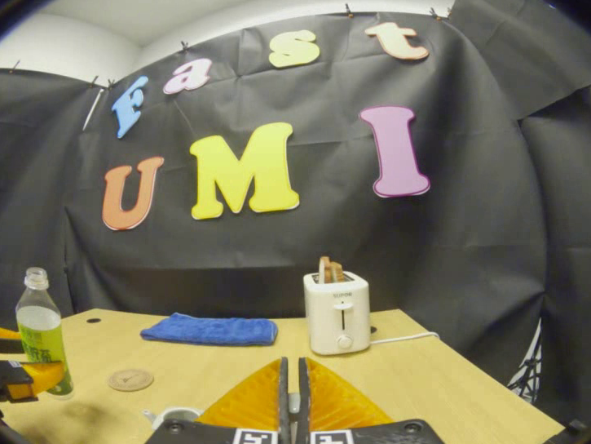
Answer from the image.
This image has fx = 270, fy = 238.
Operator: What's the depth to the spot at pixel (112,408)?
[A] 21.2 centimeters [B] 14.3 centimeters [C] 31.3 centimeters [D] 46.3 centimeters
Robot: A
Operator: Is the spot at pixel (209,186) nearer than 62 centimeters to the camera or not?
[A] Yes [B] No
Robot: B
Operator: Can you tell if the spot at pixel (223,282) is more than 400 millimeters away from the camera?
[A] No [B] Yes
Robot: B
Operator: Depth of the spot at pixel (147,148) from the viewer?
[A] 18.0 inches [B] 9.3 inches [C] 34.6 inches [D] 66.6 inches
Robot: C
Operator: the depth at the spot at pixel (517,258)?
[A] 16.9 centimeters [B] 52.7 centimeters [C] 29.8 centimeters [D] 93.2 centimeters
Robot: B
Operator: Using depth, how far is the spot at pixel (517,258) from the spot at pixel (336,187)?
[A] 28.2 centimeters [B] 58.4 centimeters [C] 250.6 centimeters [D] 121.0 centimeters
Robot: B
